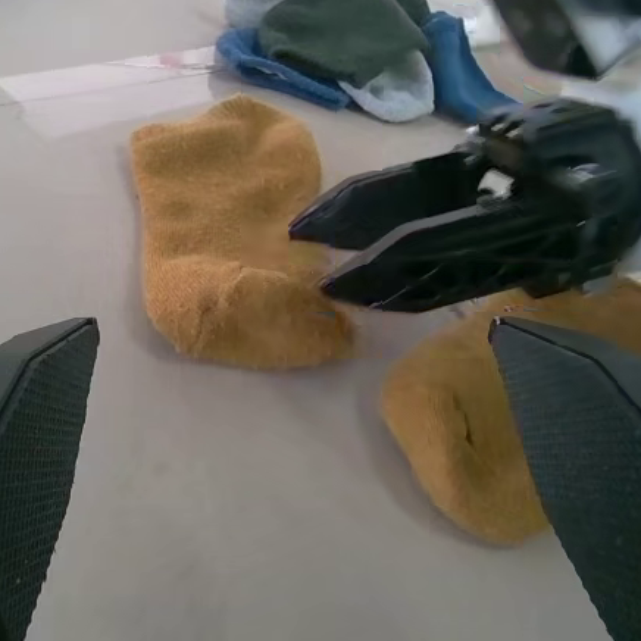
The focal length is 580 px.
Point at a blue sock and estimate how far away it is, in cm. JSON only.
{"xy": [235, 44], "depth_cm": 36.1}
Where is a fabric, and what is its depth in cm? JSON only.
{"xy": [222, 177], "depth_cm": 25.6}
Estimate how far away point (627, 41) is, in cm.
16.9
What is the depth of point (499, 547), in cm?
16.7
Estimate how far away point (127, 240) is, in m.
0.23
